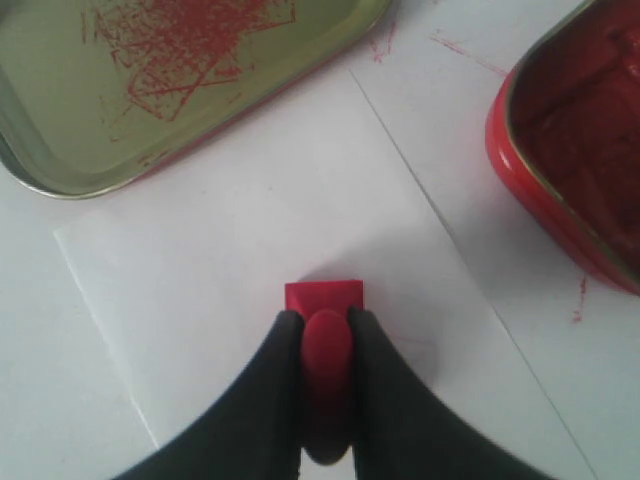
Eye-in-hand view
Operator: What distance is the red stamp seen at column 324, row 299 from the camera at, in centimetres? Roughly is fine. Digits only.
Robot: 11
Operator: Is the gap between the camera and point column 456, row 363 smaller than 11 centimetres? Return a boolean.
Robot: false
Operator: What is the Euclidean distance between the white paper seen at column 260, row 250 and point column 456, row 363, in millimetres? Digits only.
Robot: 66
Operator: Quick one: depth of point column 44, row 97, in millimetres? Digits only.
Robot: 152
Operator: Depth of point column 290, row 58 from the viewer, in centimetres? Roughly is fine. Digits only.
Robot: 15
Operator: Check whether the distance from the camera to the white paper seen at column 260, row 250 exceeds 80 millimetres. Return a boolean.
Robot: true
